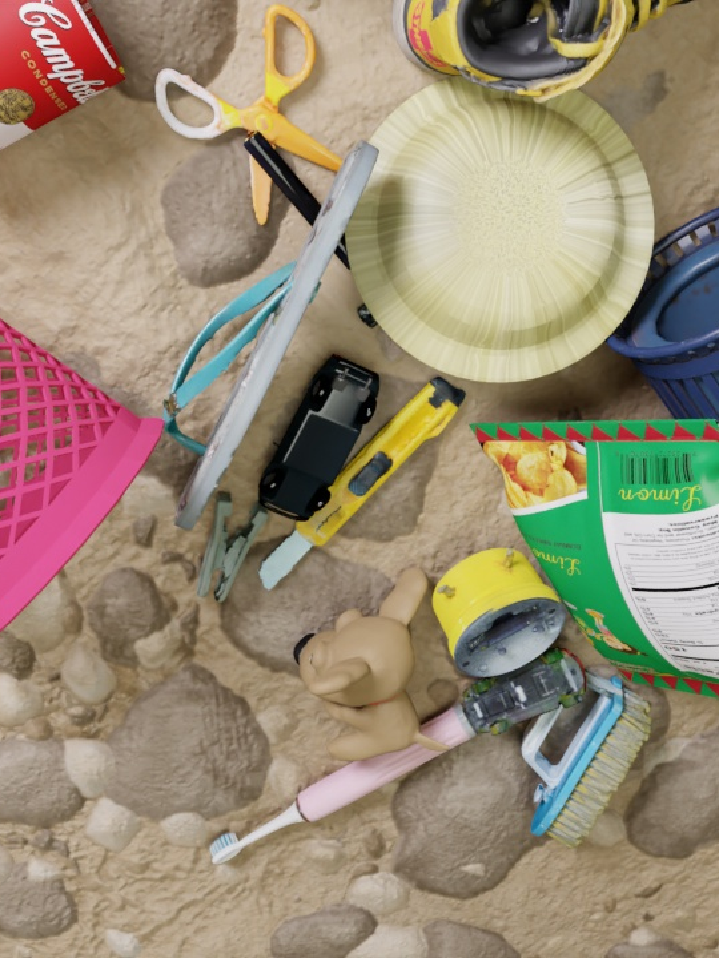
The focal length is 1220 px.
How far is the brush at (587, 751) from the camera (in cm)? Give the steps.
Edges: (626, 684), (531, 831)
True size across the line of sight ≈ 13.2 cm
Size in pixels = sqrt((626 - 531)^2 + (831 - 684)^2) = 175 px
Depth = focal length * true size / size in pixels = 1220 * 13.2 / 175 = 92.0 cm
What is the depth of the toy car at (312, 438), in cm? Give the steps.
Edges: (358, 366), (281, 515)
True size across the line of sight ≈ 10.9 cm
Size in pixels = sqrt((358 - 281)^2 + (515 - 366)^2) = 168 px
Depth = focal length * true size / size in pixels = 1220 * 10.9 / 168 = 79.2 cm
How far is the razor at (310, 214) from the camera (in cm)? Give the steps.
Edges: (249, 133), (377, 323)
True size across the line of sight ≈ 13.7 cm
Size in pixels = sqrt((377 - 249)^2 + (323 - 133)^2) = 229 px
Depth = focal length * true size / size in pixels = 1220 * 13.7 / 229 = 73.0 cm
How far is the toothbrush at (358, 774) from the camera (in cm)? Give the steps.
Edges: (212, 858), (467, 721)
True size across the line of sight ≈ 21.7 cm
Size in pixels = sqrt((467 - 212)^2 + (858 - 721)^2) = 289 px
Depth = focal length * true size / size in pixels = 1220 * 21.7 / 289 = 91.6 cm
